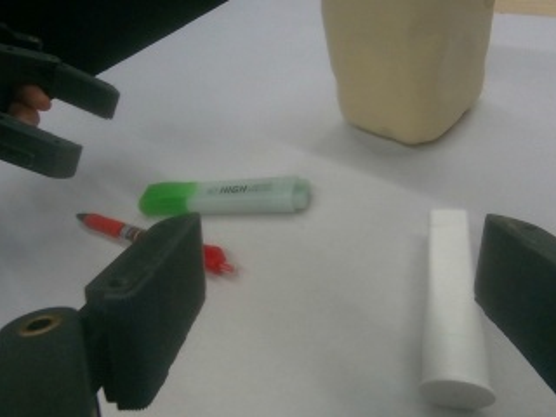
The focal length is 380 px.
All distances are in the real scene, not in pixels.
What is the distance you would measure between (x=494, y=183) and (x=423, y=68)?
7.9cm

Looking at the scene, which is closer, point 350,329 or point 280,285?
point 350,329

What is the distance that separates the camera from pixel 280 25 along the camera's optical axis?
46.2 cm

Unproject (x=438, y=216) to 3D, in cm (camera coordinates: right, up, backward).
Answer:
(8.0, -0.4, -18.3)

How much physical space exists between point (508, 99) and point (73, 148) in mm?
283

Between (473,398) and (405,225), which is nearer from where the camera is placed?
(473,398)

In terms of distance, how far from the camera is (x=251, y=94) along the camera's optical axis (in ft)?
1.184

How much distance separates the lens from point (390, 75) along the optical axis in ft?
0.717

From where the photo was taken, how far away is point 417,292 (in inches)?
7.10

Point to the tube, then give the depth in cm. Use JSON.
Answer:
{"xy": [456, 304], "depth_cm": 14.8}

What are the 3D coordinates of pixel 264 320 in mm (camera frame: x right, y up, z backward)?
(-6, -57, -194)

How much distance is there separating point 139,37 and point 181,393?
705 mm

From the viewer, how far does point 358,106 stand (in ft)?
0.846

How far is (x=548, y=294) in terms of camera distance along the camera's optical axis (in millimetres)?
71

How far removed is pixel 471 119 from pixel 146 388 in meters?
0.263

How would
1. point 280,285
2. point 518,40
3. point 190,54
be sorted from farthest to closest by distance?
point 190,54 → point 518,40 → point 280,285

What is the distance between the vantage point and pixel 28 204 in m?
0.327

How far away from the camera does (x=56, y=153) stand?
0.680 feet
